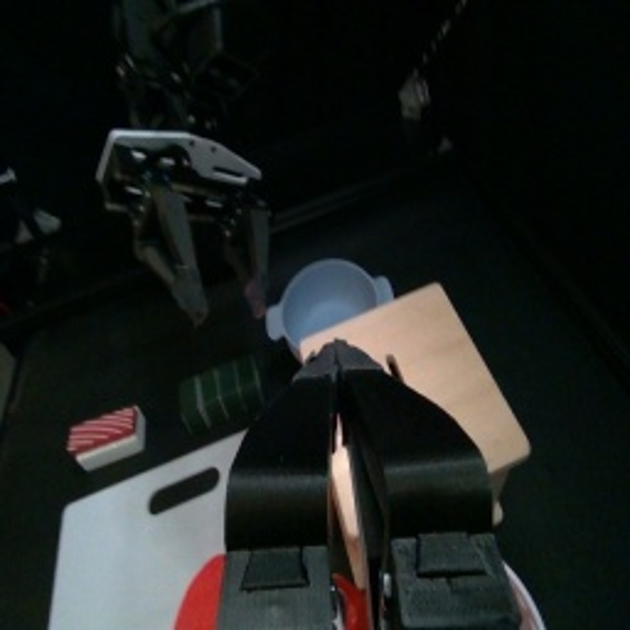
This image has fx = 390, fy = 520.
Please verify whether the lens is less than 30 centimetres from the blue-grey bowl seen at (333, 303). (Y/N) N
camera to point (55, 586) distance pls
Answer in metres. 0.395 metres
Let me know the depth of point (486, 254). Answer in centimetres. 53.6 centimetres
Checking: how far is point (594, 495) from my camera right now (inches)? 14.1 inches
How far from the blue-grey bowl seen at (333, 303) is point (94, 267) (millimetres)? 436 millimetres
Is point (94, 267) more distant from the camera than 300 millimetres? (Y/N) Y
